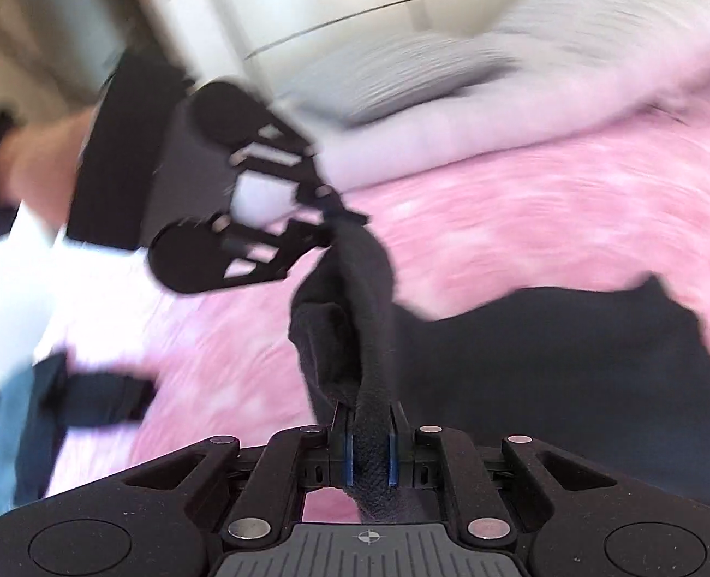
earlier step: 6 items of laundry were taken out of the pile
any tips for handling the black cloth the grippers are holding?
grip it firmly, don't yank it

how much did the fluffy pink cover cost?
can't tell from a photo

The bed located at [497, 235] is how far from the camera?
48.5cm.

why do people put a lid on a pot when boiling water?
it traps the heat so the water boils faster.

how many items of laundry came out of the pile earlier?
6 items

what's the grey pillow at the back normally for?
it's for resting your head on when you sleep or lie down.

